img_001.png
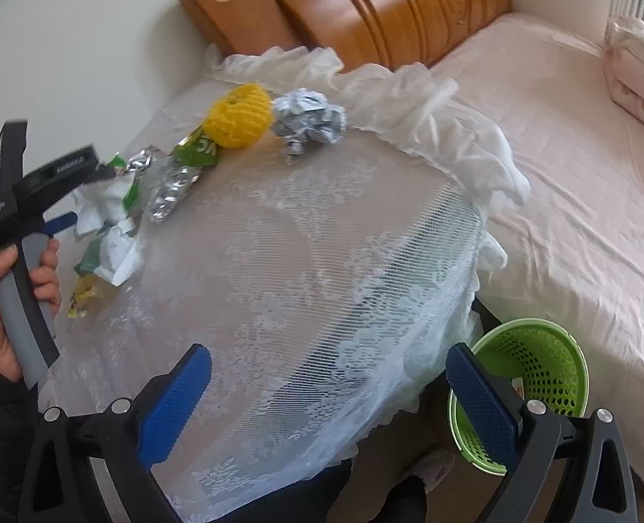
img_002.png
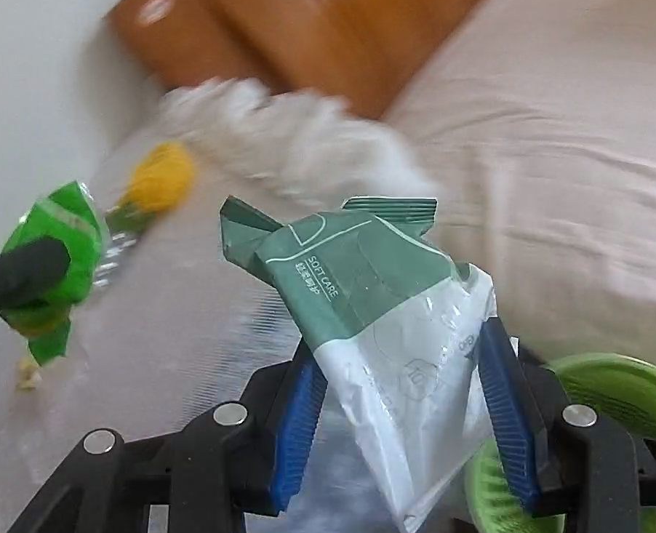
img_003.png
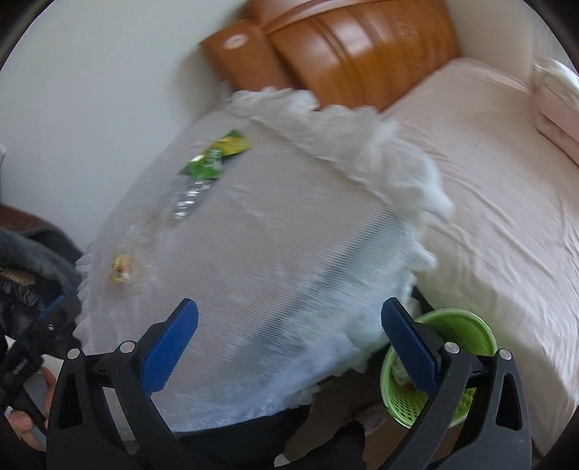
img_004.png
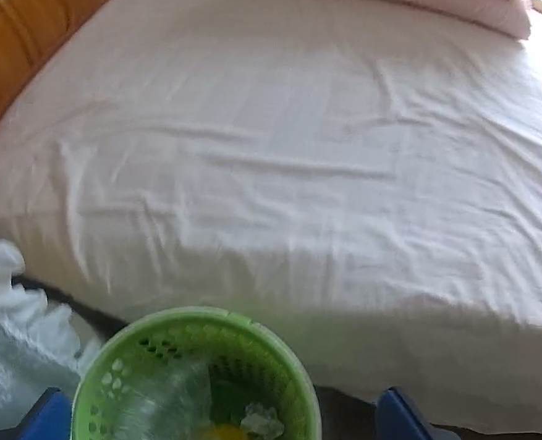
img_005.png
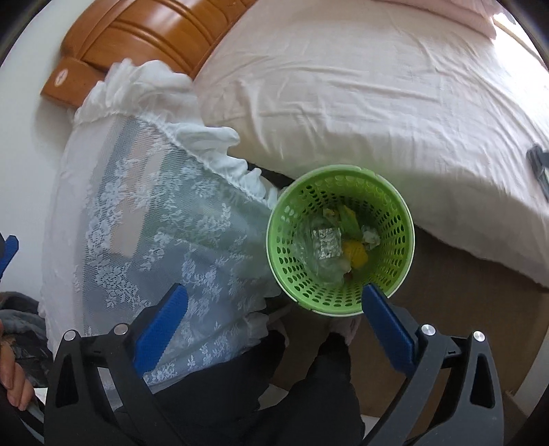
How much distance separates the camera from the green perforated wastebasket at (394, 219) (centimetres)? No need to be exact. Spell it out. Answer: thirty-seven centimetres
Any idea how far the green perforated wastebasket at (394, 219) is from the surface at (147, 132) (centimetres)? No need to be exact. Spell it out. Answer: forty-three centimetres
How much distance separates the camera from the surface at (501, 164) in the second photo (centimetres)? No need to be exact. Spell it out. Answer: sixty-six centimetres
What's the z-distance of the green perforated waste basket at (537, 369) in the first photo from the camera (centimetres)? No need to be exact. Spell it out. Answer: forty-six centimetres
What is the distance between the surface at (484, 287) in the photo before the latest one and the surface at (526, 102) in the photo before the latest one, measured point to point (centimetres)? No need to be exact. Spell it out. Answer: fifty-one centimetres
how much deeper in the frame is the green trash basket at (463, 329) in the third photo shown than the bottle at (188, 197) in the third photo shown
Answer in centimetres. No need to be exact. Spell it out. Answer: seven centimetres
